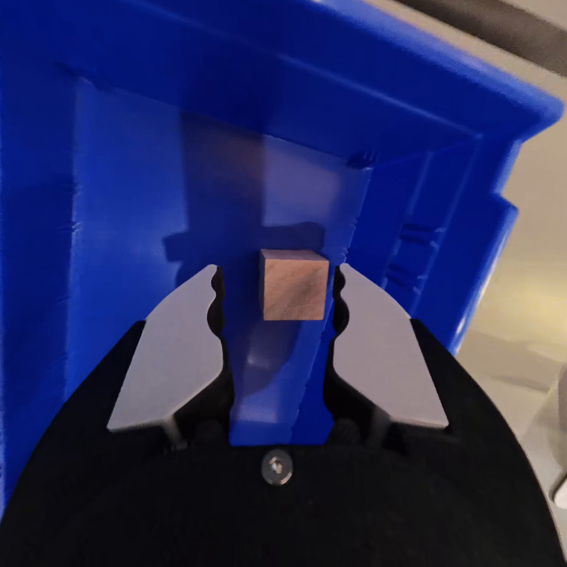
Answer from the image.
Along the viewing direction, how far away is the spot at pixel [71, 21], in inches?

3.9 in

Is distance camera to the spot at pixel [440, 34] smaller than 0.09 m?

no

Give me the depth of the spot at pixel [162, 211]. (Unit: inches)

6.7 in

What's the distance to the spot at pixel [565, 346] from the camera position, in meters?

0.268 m

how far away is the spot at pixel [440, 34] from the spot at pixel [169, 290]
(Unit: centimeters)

24.6 cm

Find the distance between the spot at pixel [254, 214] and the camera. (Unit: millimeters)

181 mm

